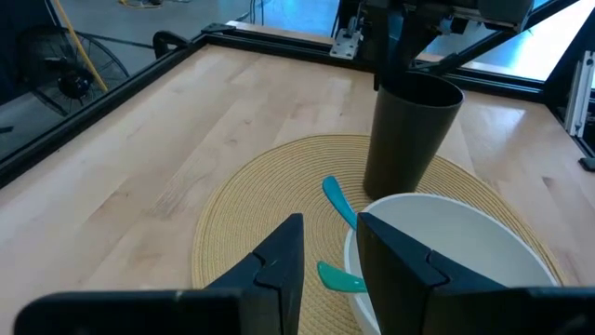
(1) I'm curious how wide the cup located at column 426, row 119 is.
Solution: about 6.6 cm
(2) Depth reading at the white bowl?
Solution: about 26.7 cm
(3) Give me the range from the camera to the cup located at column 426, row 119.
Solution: about 25.9 cm
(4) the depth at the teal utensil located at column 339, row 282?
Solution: about 18.4 cm
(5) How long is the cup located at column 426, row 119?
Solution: about 14.0 cm
